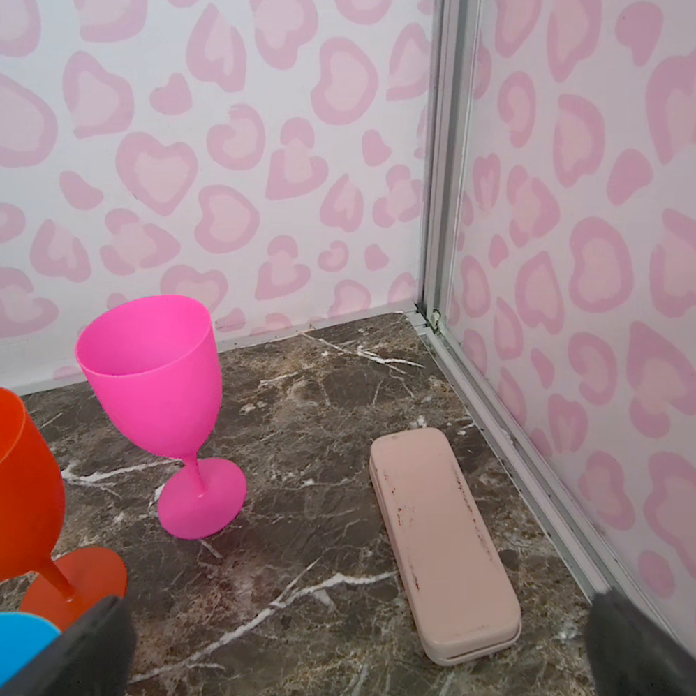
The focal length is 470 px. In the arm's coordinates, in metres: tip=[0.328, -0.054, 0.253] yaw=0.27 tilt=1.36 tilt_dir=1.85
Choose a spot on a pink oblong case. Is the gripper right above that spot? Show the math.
Pink oblong case: pixel (445, 542)
Where the gripper would land: below the picture
Offset right in the picture ≈ 0.055 m
Offset up in the picture ≈ 0.140 m
Picture right, in the arm's axes = (cos(yaw), sin(yaw)) = (cos(0.27), sin(0.27)) = (0.964, 0.267)
Picture up, in the arm's axes = (-sin(yaw), cos(yaw)) = (-0.267, 0.964)
Move = offset right × picture right + offset up × picture up = 0.055 × (0.964, 0.267) + 0.140 × (-0.267, 0.964) = (0.016, 0.150) m
Target = tip + move = (0.328, -0.054) + (0.016, 0.150) = (0.344, 0.096) m
Length of the move = √(0.016² + 0.150²) = 0.151 m
Lined up (within 0.02 m)? 0.151 ≥ 0.02, so no
